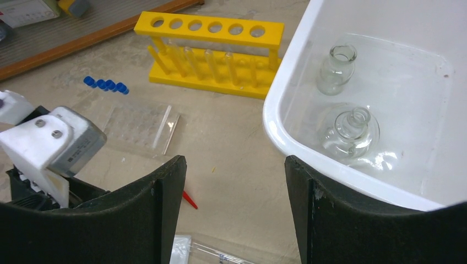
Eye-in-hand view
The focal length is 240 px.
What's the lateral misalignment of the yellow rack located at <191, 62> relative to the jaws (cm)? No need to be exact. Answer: Measured left/right from the fingertips, the yellow rack located at <191, 62> sits 7 centimetres left.
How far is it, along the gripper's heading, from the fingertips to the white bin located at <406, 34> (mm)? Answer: Along where the gripper points, the separation between its tips and the white bin located at <406, 34> is 278 millimetres.
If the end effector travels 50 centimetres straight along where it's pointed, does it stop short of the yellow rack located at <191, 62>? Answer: no
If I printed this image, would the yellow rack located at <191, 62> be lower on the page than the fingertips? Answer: No.
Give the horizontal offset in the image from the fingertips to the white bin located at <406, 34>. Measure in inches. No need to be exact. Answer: I need to move sideways to line up with the white bin located at <406, 34>, and the move is 11 inches right.
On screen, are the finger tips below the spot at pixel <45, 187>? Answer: No.
